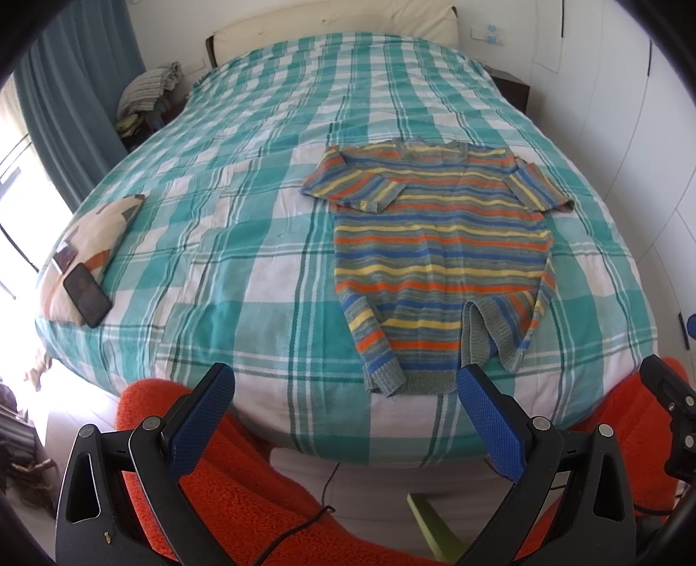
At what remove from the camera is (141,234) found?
0.491m

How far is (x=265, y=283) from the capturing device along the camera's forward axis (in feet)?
1.186

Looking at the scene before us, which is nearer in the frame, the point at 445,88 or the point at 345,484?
the point at 345,484

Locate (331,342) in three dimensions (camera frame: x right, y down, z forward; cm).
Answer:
(-1.4, 6.2, 30.6)

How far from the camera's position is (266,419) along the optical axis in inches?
11.67

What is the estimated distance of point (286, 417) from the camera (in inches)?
11.60

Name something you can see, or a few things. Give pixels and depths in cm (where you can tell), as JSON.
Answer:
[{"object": "bed", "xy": [270, 244], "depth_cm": 40.3}, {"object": "cushion", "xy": [93, 244]}, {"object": "phone", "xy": [87, 295]}, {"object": "striped knit sweater", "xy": [439, 257], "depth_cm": 34.0}]

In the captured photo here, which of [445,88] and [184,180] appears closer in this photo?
[184,180]

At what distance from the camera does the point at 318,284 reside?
347mm

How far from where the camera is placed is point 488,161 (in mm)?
453

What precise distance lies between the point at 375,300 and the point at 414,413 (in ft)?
0.463

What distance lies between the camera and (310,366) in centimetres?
29.8

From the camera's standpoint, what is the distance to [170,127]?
1034 mm

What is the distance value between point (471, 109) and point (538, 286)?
0.656 m

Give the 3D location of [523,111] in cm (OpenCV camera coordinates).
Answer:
(114.9, -114.0, 115.1)

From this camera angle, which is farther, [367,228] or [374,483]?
[374,483]

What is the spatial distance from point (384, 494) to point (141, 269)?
30.67 inches

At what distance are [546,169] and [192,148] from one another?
101.8cm
